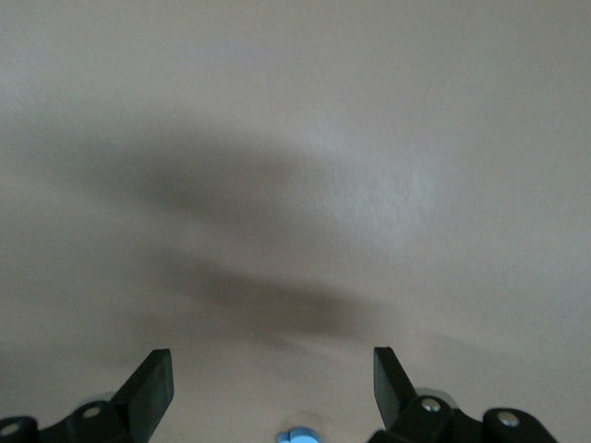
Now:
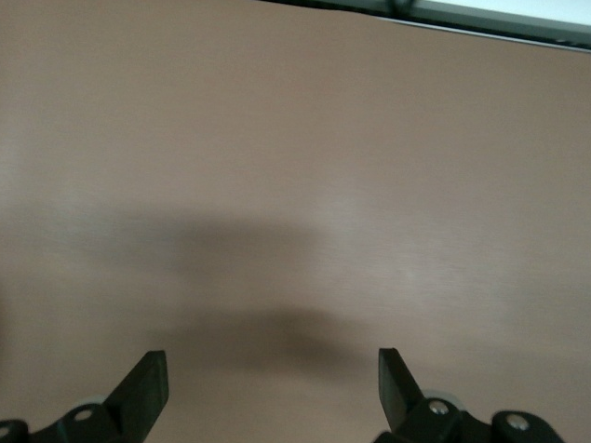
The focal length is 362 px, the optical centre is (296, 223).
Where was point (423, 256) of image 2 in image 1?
[187, 31]
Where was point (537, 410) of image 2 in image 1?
[286, 235]
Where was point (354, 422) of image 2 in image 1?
[74, 214]
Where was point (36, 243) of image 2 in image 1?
out of view
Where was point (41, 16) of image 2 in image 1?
out of view
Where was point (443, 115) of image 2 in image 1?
out of view
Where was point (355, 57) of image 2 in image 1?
out of view
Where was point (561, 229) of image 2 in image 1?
[363, 30]
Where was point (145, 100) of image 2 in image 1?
out of view
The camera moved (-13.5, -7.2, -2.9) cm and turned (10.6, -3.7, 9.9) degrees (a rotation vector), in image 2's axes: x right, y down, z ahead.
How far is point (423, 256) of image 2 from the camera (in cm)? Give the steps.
Match in image 1: (187, 31)
Lens distortion: small
Corrected for the turn = (187, 31) rotated by (-10.6, 3.7, -9.9) degrees = (196, 129)
Shift in x = 196 - 423 = -227 px
Pixels from centre = 196 - 296 = -100 px
Depth = (focal length × move right - pixels from centre × move ahead) / shift = (362 × (-13.5) - (-100) × (-2.9)) / (-227) = (-4887 - 290) / (-227) = -5177 / (-227) = 22.8 cm
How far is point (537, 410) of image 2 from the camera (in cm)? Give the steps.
Match in image 1: (286, 235)
Lens distortion: small
Corrected for the turn = (286, 235) rotated by (-10.6, 3.7, -9.9) degrees = (318, 302)
Shift in x = 318 - 537 = -219 px
Pixels from centre = 318 - 296 = 22 px
Depth = (focal length × move right - pixels from centre × move ahead) / shift = (362 × (-13.5) - 22 × (-2.9)) / (-219) = (-4887 - (-63.8)) / (-219) = -4823.2 / (-219) = 22.0 cm
